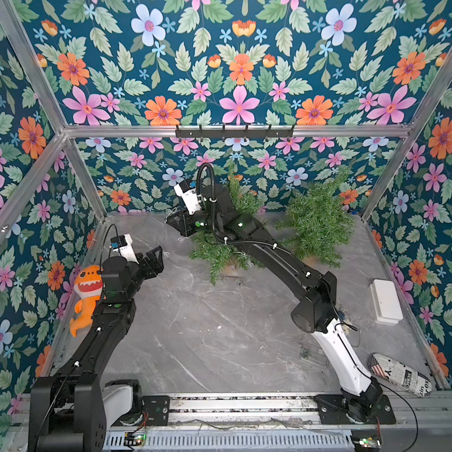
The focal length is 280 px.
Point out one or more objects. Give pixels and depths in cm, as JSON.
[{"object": "black hook rail", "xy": [180, 133], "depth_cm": 93.3}]
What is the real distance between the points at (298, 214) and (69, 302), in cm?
88.0
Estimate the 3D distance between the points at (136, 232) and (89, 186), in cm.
26.2
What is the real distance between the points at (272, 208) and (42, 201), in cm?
88.9
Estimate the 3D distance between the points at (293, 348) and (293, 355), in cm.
2.0
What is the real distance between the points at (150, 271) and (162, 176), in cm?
50.1
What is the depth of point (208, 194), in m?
0.650
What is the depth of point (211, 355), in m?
0.854
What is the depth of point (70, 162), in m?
1.019
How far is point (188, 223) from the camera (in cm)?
73.7
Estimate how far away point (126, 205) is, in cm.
123.3
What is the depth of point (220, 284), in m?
1.008
